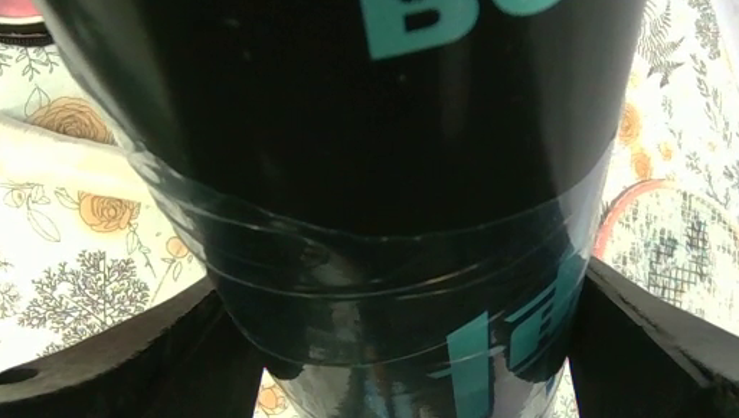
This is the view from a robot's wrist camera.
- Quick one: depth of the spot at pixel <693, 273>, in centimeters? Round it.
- Maybe 56 cm.
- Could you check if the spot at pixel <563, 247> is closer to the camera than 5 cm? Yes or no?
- no
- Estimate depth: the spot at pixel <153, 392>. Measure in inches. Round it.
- That's 3 in.
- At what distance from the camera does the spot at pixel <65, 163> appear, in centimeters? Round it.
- It's about 31 cm away.
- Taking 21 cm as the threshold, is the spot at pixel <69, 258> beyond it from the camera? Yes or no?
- yes
